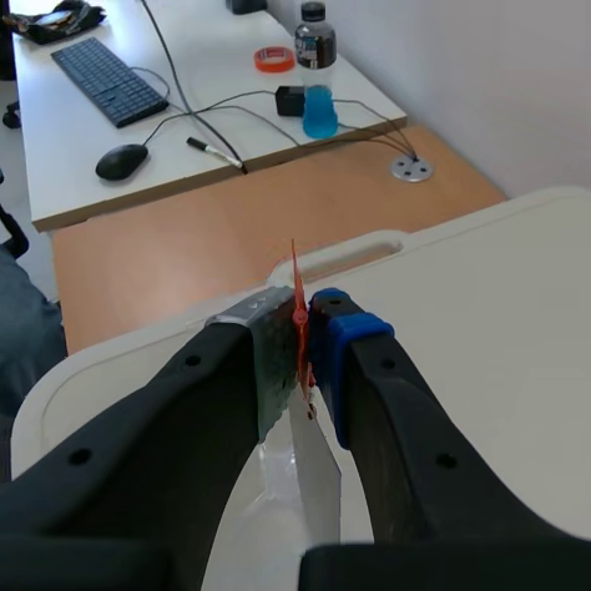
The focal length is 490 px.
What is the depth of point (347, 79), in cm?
108.4
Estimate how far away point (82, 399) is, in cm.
33.5
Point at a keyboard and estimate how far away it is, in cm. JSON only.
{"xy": [110, 76], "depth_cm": 106.8}
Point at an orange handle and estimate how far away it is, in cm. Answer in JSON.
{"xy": [298, 326], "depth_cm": 12.5}
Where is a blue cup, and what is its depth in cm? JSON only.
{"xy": [318, 114], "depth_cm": 91.9}
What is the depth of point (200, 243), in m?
0.757
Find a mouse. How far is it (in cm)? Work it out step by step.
Location: (122, 162)
Opposite edges: (103, 179), (138, 144)
Apparent size = √((138 − 103)² + (179 − 144)²) = 49 px
True size ≈ 9.0 cm
Depth = focal length × true size ÷ apparent size = 490 × 9.0 ÷ 49 = 90.0 cm
